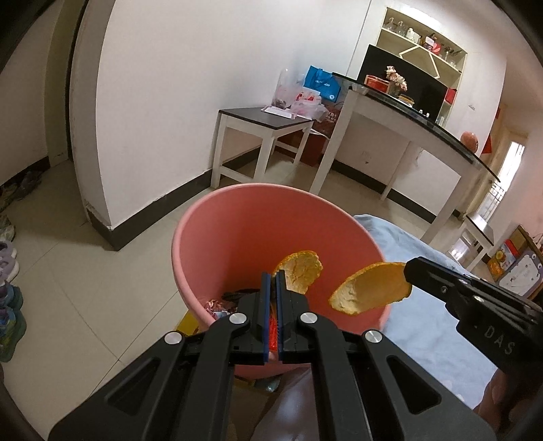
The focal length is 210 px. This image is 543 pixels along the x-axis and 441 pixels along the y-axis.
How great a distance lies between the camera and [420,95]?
3.507ft

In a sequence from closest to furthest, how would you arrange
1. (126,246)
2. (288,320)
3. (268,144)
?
(288,320) < (126,246) < (268,144)

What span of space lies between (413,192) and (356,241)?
201.7 cm

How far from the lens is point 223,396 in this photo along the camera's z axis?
45 mm

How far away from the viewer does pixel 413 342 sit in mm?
170

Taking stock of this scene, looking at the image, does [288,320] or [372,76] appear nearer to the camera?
[288,320]

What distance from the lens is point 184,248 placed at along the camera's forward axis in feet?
0.557

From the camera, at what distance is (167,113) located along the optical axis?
0.612 metres

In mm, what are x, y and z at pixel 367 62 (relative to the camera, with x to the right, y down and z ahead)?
(723, -1237, 1114)

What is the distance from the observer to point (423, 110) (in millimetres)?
1126

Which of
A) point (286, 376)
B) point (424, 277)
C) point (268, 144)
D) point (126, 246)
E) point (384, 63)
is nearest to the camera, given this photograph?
point (424, 277)

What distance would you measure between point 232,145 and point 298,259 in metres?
1.206

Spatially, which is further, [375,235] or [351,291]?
[375,235]

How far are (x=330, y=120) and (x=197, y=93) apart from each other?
125.7cm

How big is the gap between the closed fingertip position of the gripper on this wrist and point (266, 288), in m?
0.025

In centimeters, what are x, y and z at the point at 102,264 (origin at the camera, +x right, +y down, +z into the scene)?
(-63.7, 15.1, 58.1)

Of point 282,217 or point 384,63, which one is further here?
point 384,63

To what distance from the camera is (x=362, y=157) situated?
1781 millimetres

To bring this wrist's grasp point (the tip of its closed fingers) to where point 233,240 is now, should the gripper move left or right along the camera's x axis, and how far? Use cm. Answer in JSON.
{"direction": "left", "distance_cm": 5.2}

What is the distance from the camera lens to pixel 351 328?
18.4 centimetres

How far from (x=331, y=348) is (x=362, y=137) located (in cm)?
199.9

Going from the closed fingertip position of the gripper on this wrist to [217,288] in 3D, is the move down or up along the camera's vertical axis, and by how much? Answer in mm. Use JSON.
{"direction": "down", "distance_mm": 63}

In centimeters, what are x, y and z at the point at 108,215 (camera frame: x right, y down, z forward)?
(-57.1, -3.2, 56.2)

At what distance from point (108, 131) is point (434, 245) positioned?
2195 mm

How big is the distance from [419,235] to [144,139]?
6.503ft

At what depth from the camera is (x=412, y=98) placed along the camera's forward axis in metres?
1.111

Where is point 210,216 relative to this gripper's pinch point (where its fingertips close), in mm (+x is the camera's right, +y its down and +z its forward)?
(-69, -43, 94)
